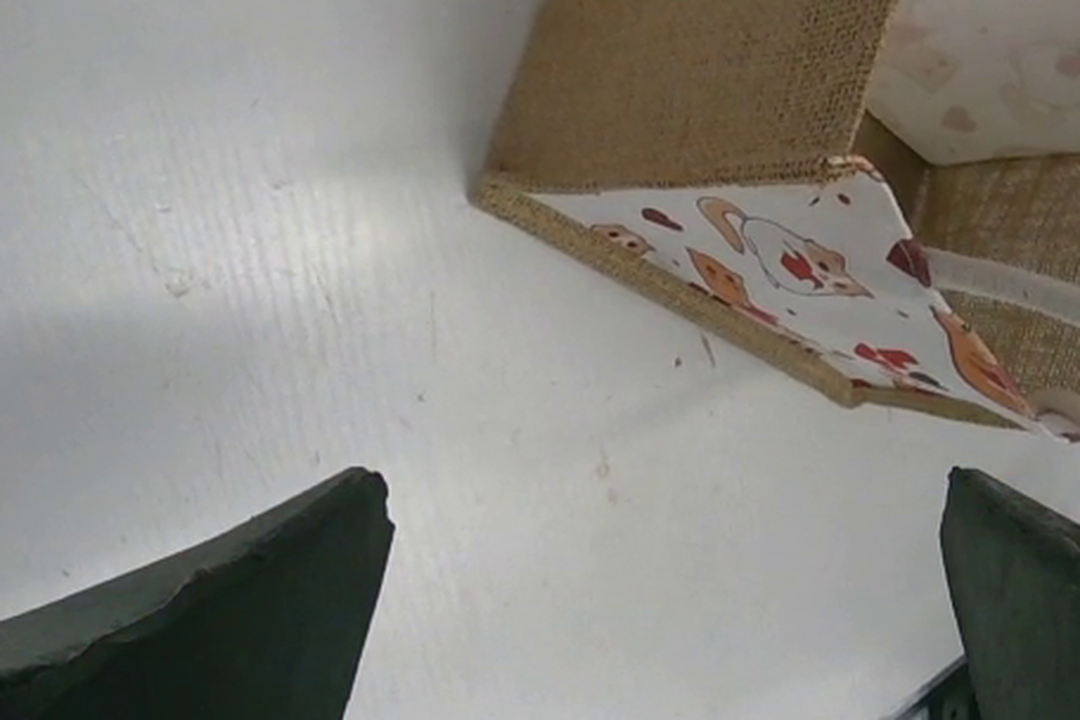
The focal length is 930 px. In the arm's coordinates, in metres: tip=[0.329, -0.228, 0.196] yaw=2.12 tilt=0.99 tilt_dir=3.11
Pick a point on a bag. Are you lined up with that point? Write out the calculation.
Bag: at (690, 143)
Spot straight below the gripper: (307, 383)
Error right in the image: about 0.067 m
Error up in the image: about 0.067 m
Image right, in the arm's axes = (cos(yaw), sin(yaw)) = (cos(2.12), sin(2.12)) = (-0.522, 0.853)
Image up, in the arm's axes = (-sin(yaw), cos(yaw)) = (-0.853, -0.522)
Move = error right * image right + error up * image up = 0.067 * (-0.522, 0.853) + 0.067 * (-0.853, -0.522) = (-0.092, 0.022) m
Target = tip + move = (0.329, -0.228) + (-0.092, 0.022) = (0.237, -0.206) m
Distance to move = sqrt((-0.092)^2 + 0.022^2) = 0.095 m
Lined up (within 0.02 m)? 0.095 >= 0.02, so no
